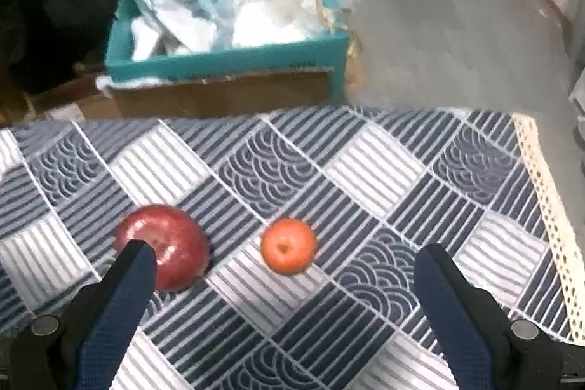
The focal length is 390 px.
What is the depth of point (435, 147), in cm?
37.5
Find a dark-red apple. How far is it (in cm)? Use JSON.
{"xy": [165, 253], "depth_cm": 26.9}
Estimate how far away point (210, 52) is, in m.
0.51
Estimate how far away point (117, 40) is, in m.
0.54
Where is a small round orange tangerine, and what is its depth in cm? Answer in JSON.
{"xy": [289, 245], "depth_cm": 29.4}
